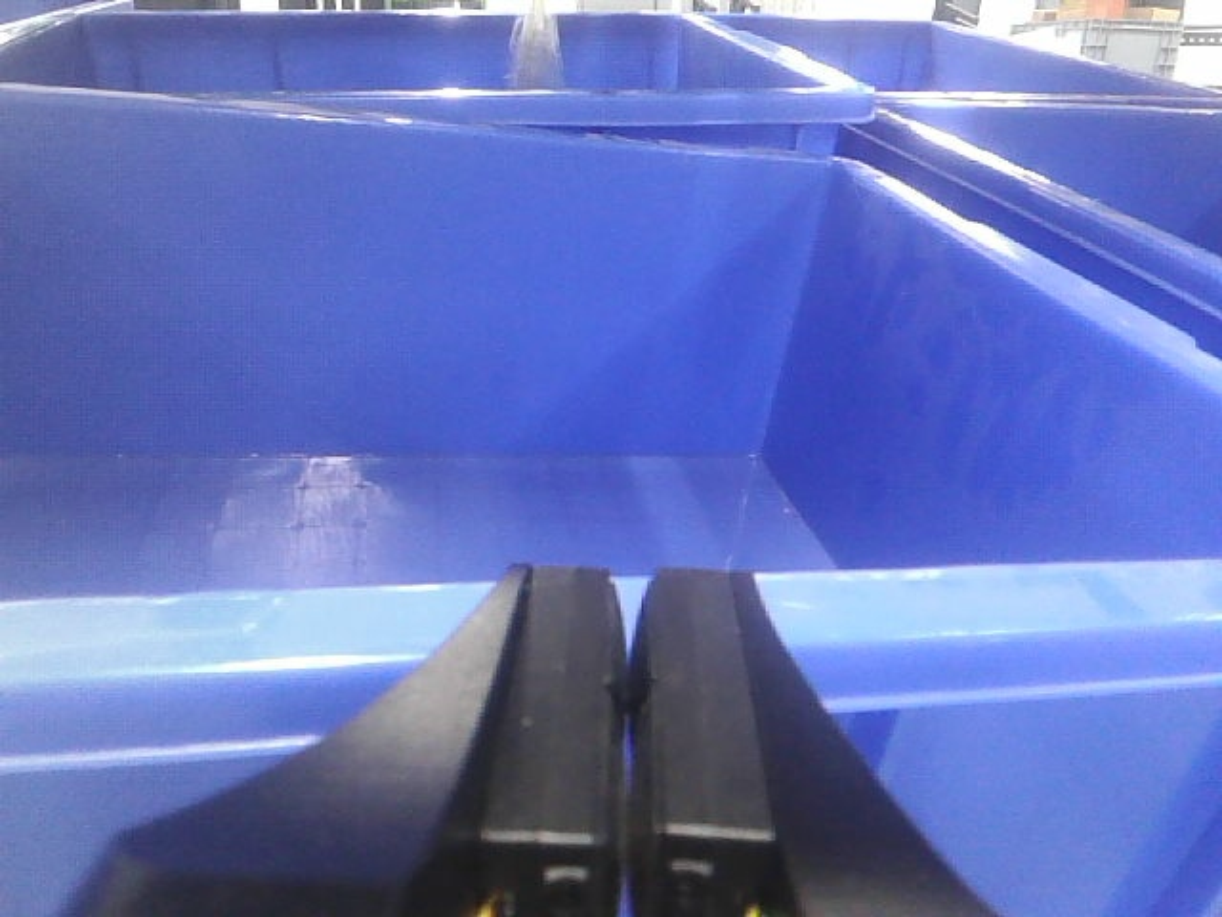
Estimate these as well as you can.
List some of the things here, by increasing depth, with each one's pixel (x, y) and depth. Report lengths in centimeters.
1. blue plastic bin: [279, 383]; 45.7 cm
2. blue plastic bin: [1129, 199]; 62.9 cm
3. blue plastic bin: [638, 75]; 79.3 cm
4. blue plastic bin: [902, 58]; 102.3 cm

